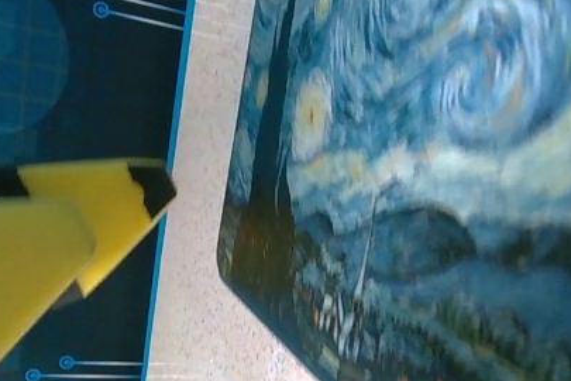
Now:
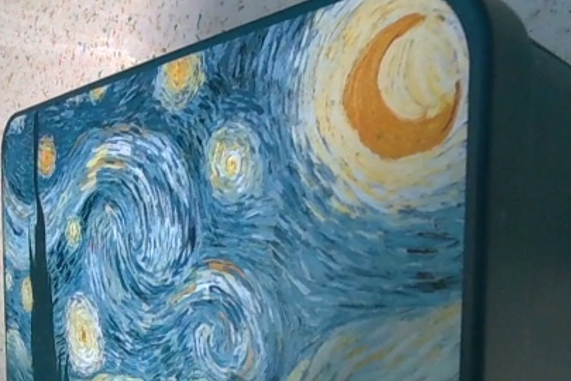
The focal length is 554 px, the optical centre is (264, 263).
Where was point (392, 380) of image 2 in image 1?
out of view
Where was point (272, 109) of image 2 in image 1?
out of view
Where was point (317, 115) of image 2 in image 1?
out of view
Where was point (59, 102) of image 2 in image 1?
out of view
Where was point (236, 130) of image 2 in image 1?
out of view
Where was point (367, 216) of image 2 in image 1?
out of view
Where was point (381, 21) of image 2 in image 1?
out of view
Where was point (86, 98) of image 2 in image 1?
out of view
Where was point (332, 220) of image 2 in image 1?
out of view
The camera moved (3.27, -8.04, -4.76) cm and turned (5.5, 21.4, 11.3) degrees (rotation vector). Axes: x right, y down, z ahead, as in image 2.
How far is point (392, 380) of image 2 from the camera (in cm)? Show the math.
Same point in image 1: out of view, so can't triangulate
Depth by eye ≈ 8.1 cm
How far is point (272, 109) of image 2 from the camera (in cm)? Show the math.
Same point in image 1: out of view, so can't triangulate
Depth by eye ≈ 9.5 cm
